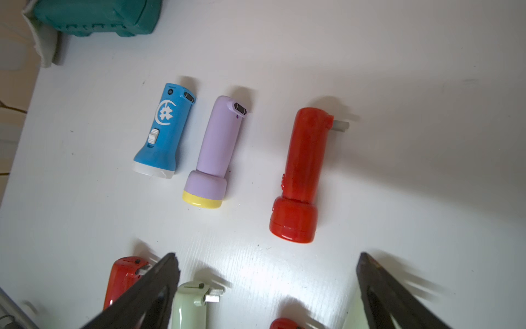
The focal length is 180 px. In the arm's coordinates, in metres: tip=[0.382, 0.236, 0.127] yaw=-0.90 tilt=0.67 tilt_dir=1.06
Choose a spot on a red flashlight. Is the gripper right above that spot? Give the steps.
Red flashlight: pixel (294, 211)
Spot straight below the gripper: (292, 233)
Gap right in the image ≈ 0.002 m
Gap up in the image ≈ 0.019 m
Image right, in the arm's axes = (cos(yaw), sin(yaw)) = (cos(-0.90), sin(-0.90)) = (0.622, -0.783)
Image up, in the arm's axes = (-sin(yaw), cos(yaw)) = (0.783, 0.622)
Move = gap right × image right + gap up × image up = 0.002 × (0.622, -0.783) + 0.019 × (0.783, 0.622) = (0.016, 0.010) m
New position = tip + move = (0.382, 0.236) + (0.016, 0.010) = (0.398, 0.246) m
Length of the move = √(0.016² + 0.010²) = 0.019 m
Lined up (within 0.02 m)? 0.019 < 0.02, so yes
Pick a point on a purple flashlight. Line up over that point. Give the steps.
Purple flashlight: pixel (205, 187)
Spot straight below the gripper: (292, 233)
Gap right in the image ≈ -0.097 m
Gap up in the image ≈ 0.039 m
Image right, in the arm's axes = (cos(yaw), sin(yaw)) = (cos(-0.90), sin(-0.90)) = (0.622, -0.783)
Image up, in the arm's axes = (-sin(yaw), cos(yaw)) = (0.783, 0.622)
Move = gap right × image right + gap up × image up = -0.097 × (0.622, -0.783) + 0.039 × (0.783, 0.622) = (-0.030, 0.100) m
New position = tip + move = (0.382, 0.236) + (-0.030, 0.100) = (0.352, 0.336) m
Length of the move = √((-0.030)² + 0.100²) = 0.104 m
Already lined up (within 0.02 m)? 0.104 ≥ 0.02, so no
